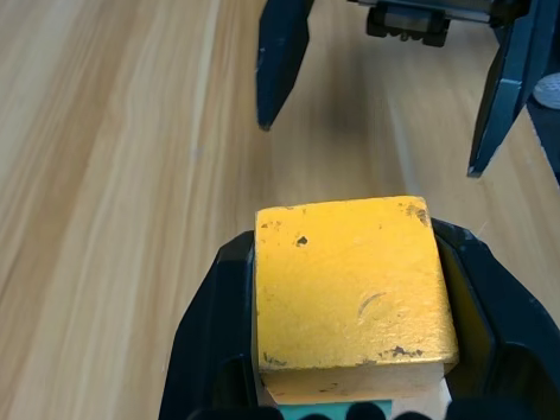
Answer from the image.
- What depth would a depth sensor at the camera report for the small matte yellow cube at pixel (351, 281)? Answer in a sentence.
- Its depth is about 10.2 cm.
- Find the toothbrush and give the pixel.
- I'd need a view that shows the toothbrush, and this one doesn't.
